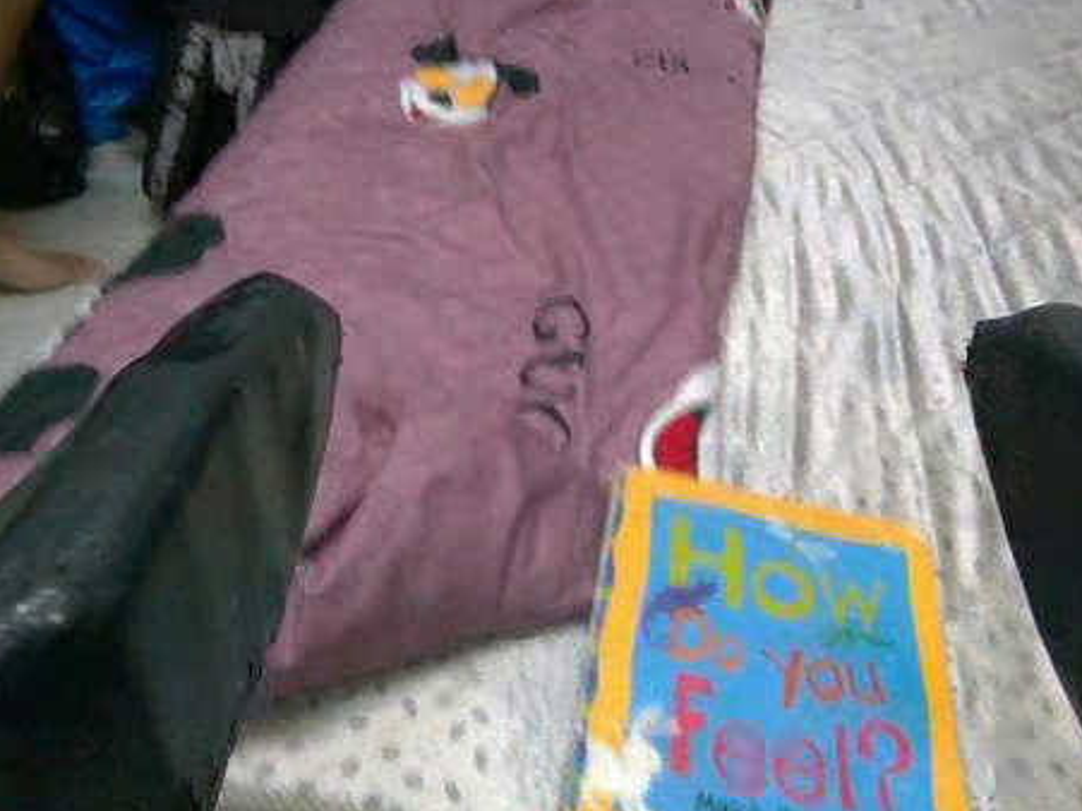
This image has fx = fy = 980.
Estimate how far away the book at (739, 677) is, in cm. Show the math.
Physical size ~ 16.6 cm
Opposite edges: (593, 654), (955, 711)
Size in pixels = sqrt((955 - 593)**2 + (711 - 654)**2) = 366 px
Distance = focal length * physical size / size in pixels = 980 * 16.6 / 366 = 44.4 cm
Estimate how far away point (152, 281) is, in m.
0.629
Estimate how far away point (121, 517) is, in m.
0.060
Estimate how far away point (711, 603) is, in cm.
46.5
